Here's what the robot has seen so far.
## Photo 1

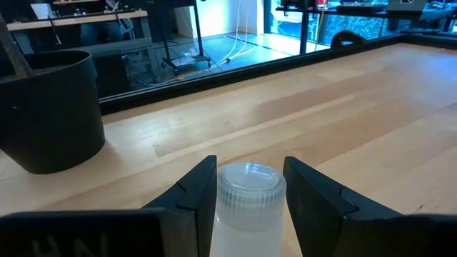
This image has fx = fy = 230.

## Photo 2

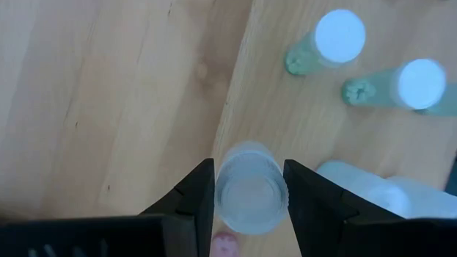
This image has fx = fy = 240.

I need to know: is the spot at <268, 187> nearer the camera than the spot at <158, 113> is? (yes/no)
yes
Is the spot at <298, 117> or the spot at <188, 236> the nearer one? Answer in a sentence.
Comparing how far the spot at <298, 117> and the spot at <188, 236> are from the camera, the nearer is the spot at <188, 236>.
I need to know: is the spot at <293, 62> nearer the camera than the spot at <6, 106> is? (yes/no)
yes
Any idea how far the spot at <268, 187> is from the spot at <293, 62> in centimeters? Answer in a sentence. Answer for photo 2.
Going straight from the spot at <268, 187> to the spot at <293, 62> covers 11 centimetres.
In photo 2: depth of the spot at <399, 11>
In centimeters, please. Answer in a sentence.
Judging by eye, the spot at <399, 11> is 19 centimetres from the camera.
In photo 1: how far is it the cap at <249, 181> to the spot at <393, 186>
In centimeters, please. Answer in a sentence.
Measured in 3D, the distance from the cap at <249, 181> to the spot at <393, 186> is 16 centimetres.
